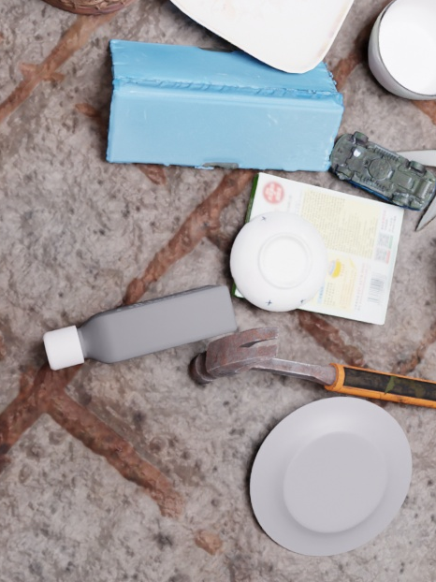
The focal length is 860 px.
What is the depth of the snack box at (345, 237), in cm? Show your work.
Opposite edges: (246, 221), (397, 257)
Actual span ~ 16.6 cm
Apparent span = sqrt((397 - 246)**2 + (257 - 221)**2) = 155 px
Depth = focal length * actual span / apparent span = 860 * 16.6 / 155 = 92.1 cm
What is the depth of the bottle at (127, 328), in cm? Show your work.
Opposite edges: (46, 353), (232, 305)
Actual span ~ 18.5 cm
Apparent span = sqrt((232 - 46)**2 + (353 - 305)**2) = 192 px
Depth = focal length * actual span / apparent span = 860 * 18.5 / 192 = 82.9 cm
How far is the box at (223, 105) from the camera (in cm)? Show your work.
Opposite edges: (111, 99), (344, 111)
Actual span ~ 24.1 cm
Apparent span = sqrt((344 - 111)**2 + (111 - 99)**2) = 233 px
Depth = focal length * actual span / apparent span = 860 * 24.1 / 233 = 89.0 cm
